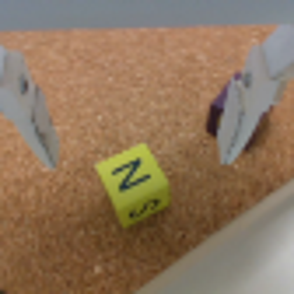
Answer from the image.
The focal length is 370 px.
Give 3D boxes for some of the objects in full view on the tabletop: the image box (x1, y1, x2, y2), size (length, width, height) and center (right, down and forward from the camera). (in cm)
1. yellow letter cube: [94, 144, 172, 228]; [3.6, 3.4, 3.5]; [-0.8, 2.6, 23.8] cm

